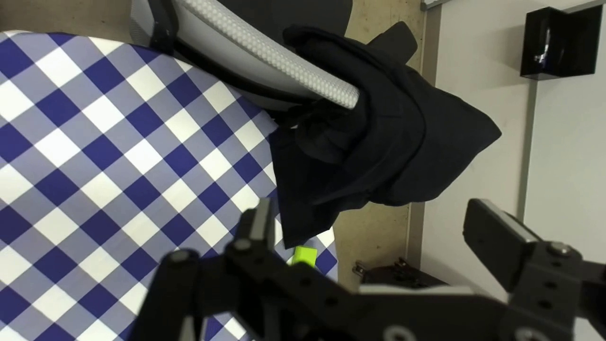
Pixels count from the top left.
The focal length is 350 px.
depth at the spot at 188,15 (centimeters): 48
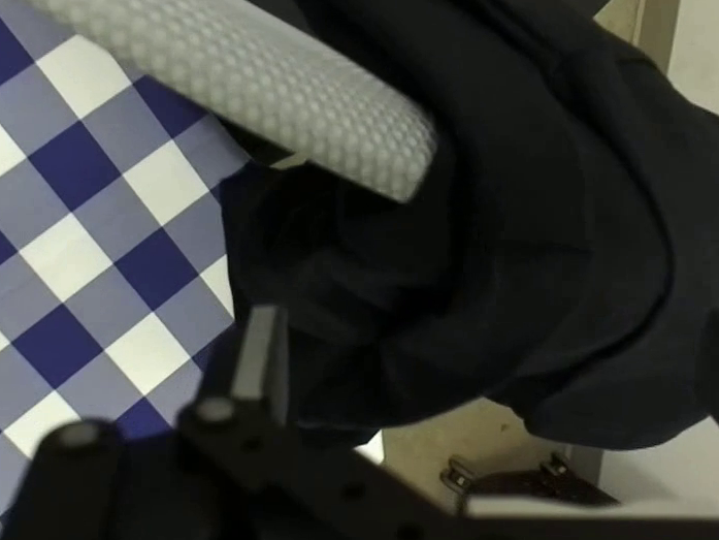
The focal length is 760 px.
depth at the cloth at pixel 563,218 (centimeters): 18
